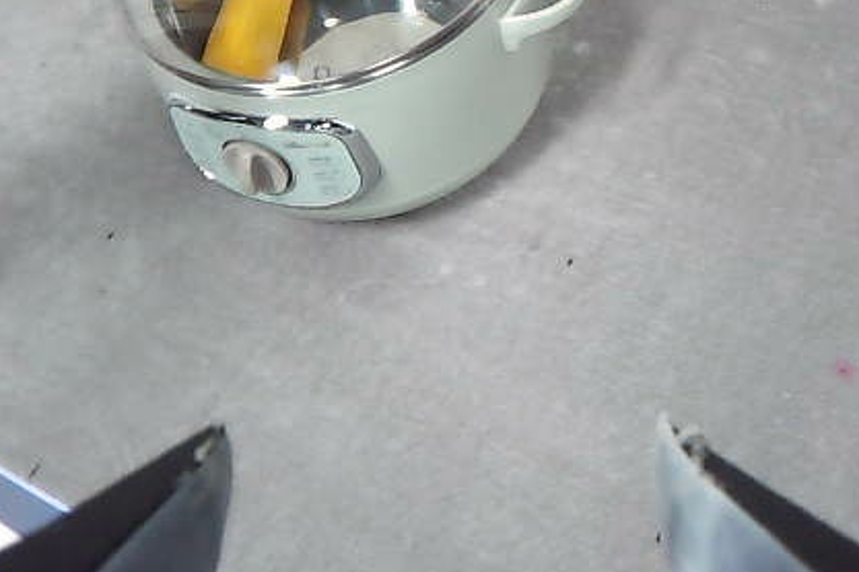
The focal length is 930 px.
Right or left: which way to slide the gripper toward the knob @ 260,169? left
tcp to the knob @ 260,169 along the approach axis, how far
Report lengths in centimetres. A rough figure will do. 37
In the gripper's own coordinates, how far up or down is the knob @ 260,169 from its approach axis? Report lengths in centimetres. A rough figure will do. down: 6
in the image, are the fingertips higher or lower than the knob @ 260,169 lower
